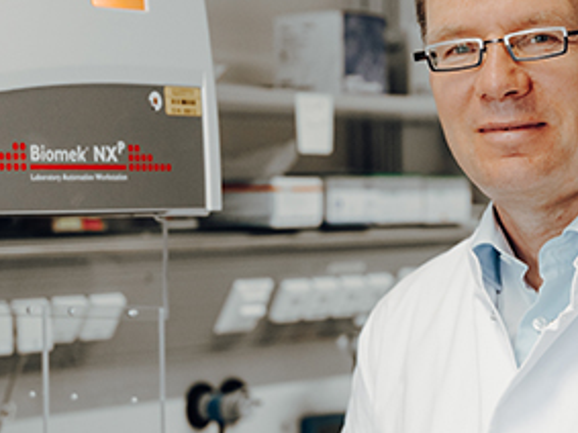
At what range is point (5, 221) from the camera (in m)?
1.79

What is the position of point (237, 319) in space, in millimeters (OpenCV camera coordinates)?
(-82, 167, 2255)

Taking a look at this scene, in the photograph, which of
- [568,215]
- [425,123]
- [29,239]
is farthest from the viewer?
[425,123]

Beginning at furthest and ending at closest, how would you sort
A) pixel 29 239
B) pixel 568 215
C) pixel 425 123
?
1. pixel 425 123
2. pixel 29 239
3. pixel 568 215

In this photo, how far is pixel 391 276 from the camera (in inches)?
97.6

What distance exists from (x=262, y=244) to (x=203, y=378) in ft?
1.01

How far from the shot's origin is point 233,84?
2.07m

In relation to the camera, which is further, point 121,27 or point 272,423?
point 272,423

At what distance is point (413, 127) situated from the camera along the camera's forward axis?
2.57m

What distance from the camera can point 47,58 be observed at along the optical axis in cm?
133

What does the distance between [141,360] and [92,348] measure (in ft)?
0.19

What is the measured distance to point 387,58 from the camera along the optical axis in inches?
88.9

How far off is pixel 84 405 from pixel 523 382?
0.49 meters

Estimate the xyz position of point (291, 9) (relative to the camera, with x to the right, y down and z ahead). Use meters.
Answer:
(0.00, -0.36, 2.39)

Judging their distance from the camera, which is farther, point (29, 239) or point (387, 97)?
point (387, 97)

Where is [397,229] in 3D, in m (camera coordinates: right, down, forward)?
(0.18, 0.02, 2.26)

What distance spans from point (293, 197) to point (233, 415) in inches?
14.6

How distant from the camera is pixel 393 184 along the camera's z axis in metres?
2.24

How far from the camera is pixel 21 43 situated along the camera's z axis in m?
1.32

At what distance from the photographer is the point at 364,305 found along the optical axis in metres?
2.41

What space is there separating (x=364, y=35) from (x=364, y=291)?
1.59 feet

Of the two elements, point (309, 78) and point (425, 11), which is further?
point (309, 78)

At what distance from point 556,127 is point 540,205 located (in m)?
0.09
